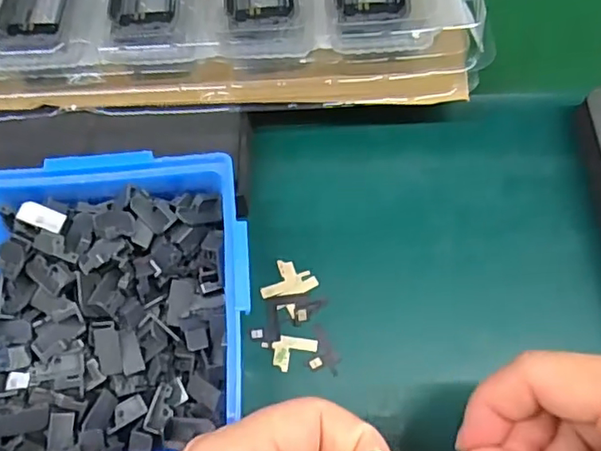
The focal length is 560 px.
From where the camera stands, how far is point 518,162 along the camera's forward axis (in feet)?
1.011

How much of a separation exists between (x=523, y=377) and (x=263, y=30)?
0.203 metres

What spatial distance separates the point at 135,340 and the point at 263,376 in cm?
6.4

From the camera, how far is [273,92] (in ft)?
0.958

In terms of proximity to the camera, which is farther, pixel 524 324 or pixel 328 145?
pixel 328 145

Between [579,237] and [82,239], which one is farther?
[579,237]

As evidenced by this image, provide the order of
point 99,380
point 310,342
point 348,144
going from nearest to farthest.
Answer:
1. point 99,380
2. point 310,342
3. point 348,144

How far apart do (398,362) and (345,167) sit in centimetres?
10.7

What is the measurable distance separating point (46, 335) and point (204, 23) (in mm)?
171

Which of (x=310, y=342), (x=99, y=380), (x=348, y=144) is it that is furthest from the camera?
(x=348, y=144)

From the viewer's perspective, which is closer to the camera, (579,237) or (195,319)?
(195,319)

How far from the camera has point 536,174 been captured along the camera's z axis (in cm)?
30.7

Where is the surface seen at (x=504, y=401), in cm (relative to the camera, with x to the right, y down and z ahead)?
(6.7, 5.8, 18.7)

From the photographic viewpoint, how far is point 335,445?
0.179 metres

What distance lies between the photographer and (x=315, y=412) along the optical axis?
181 millimetres

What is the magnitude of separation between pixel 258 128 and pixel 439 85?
10.2cm

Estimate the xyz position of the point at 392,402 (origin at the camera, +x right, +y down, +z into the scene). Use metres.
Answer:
(0.043, 0.084, 0.267)

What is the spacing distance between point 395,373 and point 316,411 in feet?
0.329

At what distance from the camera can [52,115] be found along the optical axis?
298 millimetres

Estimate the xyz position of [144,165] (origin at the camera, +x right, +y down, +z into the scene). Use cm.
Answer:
(-6.9, -2.6, 24.3)

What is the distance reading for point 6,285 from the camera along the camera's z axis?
246 millimetres

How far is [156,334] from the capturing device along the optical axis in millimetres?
251

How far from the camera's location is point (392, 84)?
11.49 inches
